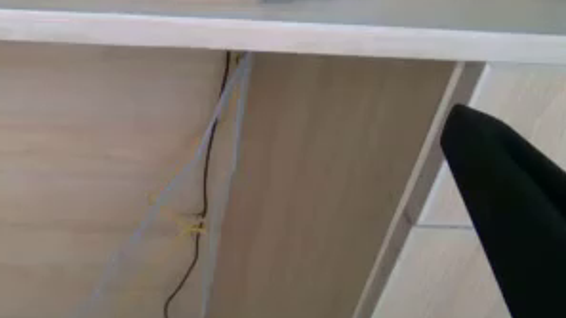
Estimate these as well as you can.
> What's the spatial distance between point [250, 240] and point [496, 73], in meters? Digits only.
0.496
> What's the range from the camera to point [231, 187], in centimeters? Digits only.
93.3
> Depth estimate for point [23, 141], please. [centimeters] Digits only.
85.9
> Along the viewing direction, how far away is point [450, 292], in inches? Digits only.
20.3
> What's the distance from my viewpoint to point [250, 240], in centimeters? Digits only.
83.0
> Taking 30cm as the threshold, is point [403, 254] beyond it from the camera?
Yes.
